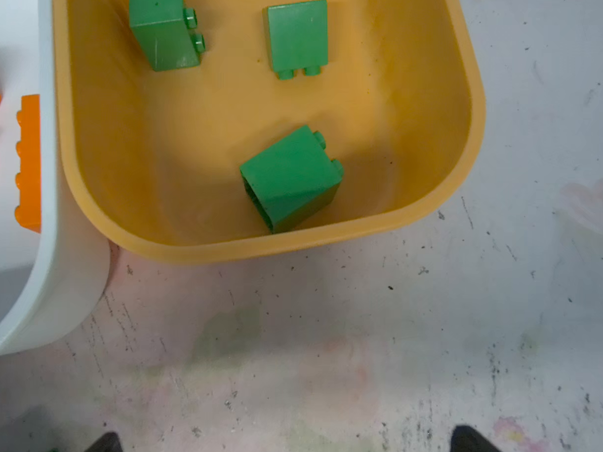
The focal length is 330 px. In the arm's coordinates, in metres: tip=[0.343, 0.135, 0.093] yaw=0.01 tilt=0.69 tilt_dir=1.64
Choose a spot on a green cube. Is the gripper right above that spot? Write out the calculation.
Green cube: pixel (290, 177)
Spot straight below the gripper: (286, 393)
Gap right in the picture ≈ 0.004 m
Gap up in the picture ≈ 0.095 m
Picture right, in the arm's axes = (cos(yaw), sin(yaw)) = (cos(0.01), sin(0.01)) = (1.000, 0.010)
Picture up, in the arm's axes = (-sin(yaw), cos(yaw)) = (-0.010, 1.000)
Move = gap right × picture right + gap up × picture up = 0.004 × (1.000, 0.010) + 0.095 × (-0.010, 1.000) = (0.003, 0.095) m
New position = tip + move = (0.343, 0.135) + (0.003, 0.095) = (0.346, 0.230) m
Length of the move = √(0.003² + 0.095²) = 0.095 m
Lined up (within 0.02 m)? 0.095 ≥ 0.02, so no
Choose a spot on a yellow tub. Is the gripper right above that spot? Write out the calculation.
Yellow tub: pixel (161, 134)
Spot straight below the gripper: (286, 393)
Gap right in the picture ≈ -0.071 m
Gap up in the picture ≈ 0.135 m
Picture right, in the arm's axes = (cos(yaw), sin(yaw)) = (cos(0.01), sin(0.01)) = (1.000, 0.010)
Picture up, in the arm's axes = (-sin(yaw), cos(yaw)) = (-0.010, 1.000)
Move = gap right × picture right + gap up × picture up = -0.071 × (1.000, 0.010) + 0.135 × (-0.010, 1.000) = (-0.072, 0.134) m
New position = tip + move = (0.343, 0.135) + (-0.072, 0.134) = (0.271, 0.269) m
Length of the move = √((-0.072)² + 0.134²) = 0.152 m
Lined up (within 0.02 m)? 0.152 ≥ 0.02, so no
